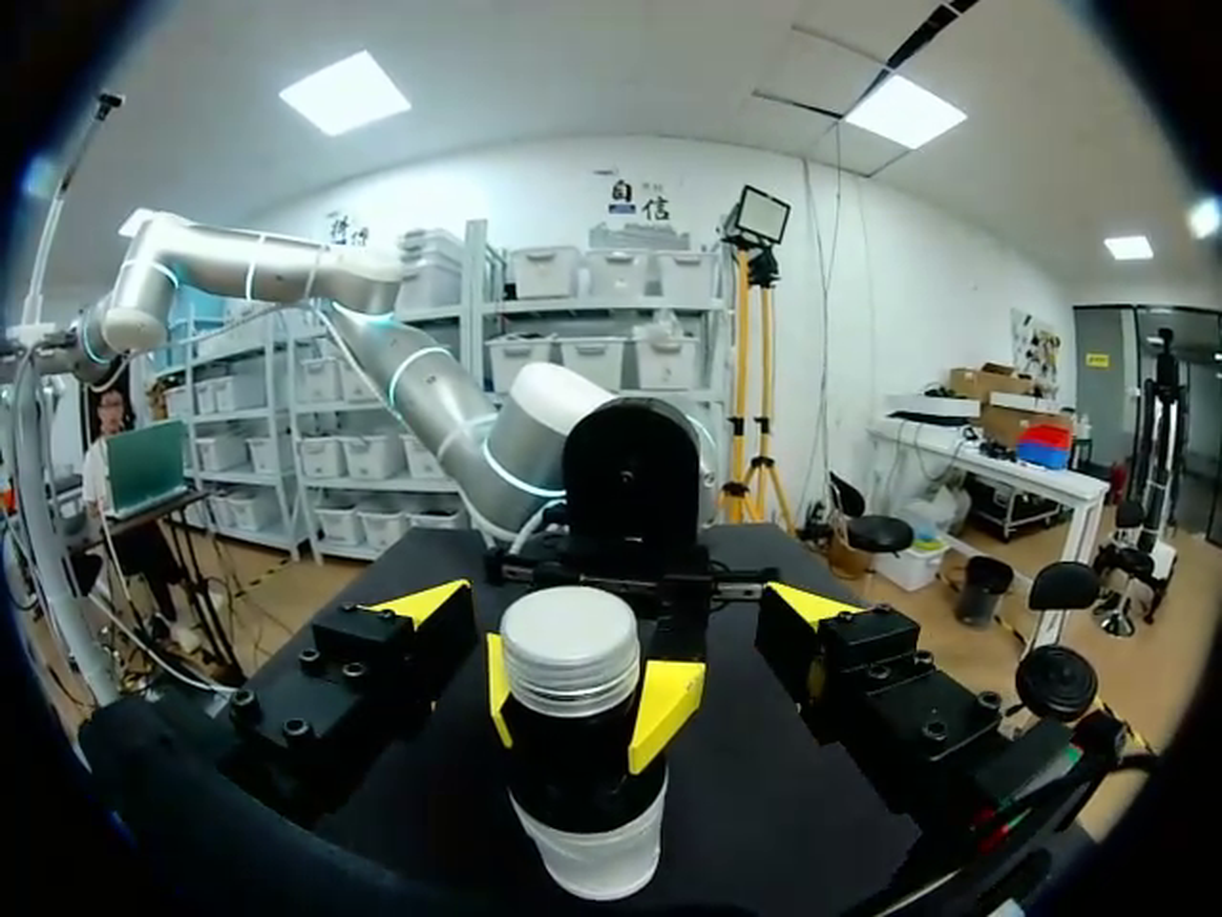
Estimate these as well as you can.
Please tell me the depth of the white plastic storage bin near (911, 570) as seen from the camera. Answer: 160.2 cm
